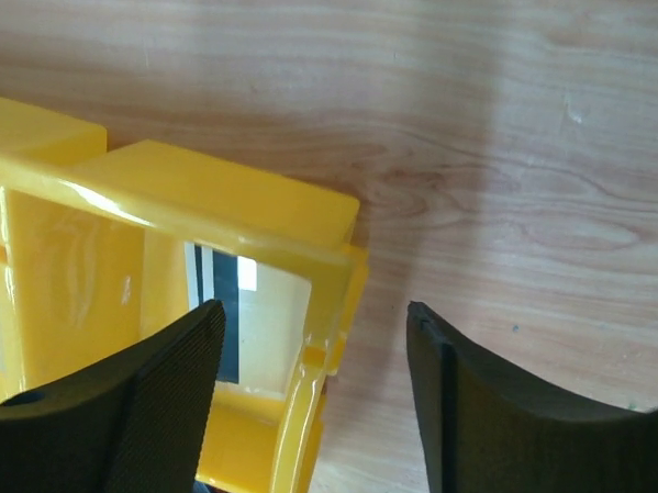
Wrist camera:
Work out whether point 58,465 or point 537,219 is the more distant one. point 537,219
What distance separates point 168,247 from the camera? approx. 22.9 cm
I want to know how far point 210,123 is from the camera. approx. 20.5 cm
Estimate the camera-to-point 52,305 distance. approx. 18.8 cm
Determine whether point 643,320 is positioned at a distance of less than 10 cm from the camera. no
